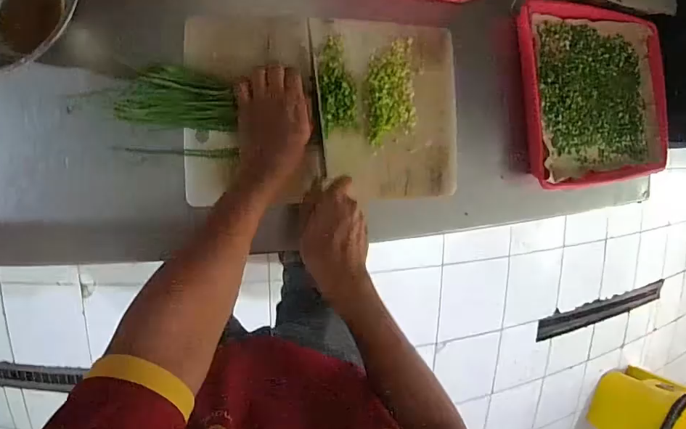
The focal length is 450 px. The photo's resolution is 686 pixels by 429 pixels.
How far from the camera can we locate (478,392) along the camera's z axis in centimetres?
172.0

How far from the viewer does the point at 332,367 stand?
0.44 meters

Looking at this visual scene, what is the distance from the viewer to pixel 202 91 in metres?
0.49

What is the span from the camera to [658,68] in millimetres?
666

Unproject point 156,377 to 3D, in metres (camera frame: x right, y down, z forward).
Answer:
(-0.126, 0.118, 0.280)

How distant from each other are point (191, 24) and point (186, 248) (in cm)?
29.1

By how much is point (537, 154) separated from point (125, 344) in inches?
22.60

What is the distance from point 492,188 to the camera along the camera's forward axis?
2.081 feet

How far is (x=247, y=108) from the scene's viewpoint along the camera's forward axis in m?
0.48

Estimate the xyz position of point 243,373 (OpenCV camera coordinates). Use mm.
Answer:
(-89, 152, 394)

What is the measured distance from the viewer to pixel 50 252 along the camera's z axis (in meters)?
0.46

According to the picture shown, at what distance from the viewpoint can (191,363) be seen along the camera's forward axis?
1.062 ft

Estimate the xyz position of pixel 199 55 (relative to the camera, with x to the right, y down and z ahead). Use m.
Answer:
(-0.166, -0.187, 0.482)

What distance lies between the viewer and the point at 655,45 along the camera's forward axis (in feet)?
2.13
